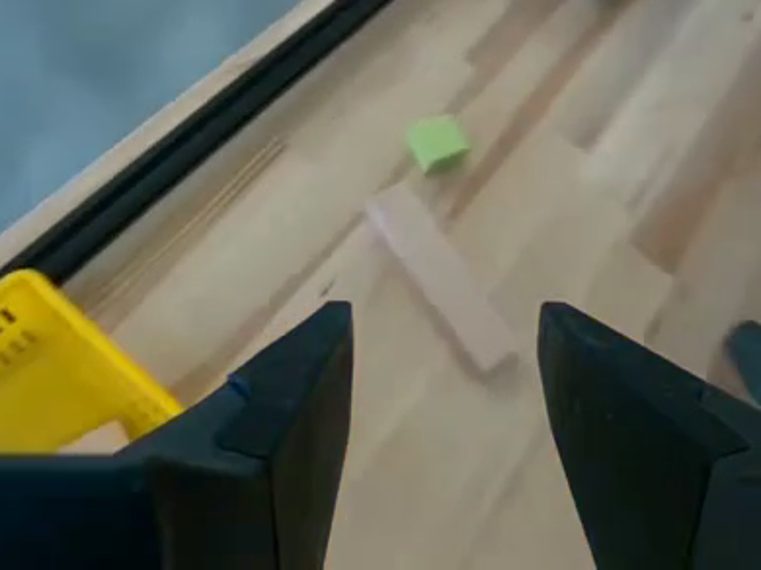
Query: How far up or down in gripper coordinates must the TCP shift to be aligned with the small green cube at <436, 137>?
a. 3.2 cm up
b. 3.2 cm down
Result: b
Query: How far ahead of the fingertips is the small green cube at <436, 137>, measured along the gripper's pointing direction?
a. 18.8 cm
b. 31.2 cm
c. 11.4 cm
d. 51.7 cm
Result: b
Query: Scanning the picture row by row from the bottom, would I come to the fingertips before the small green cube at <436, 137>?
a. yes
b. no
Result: a
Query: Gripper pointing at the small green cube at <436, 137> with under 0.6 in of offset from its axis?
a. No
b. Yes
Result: a
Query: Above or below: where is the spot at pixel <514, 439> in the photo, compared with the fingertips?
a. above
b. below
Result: b
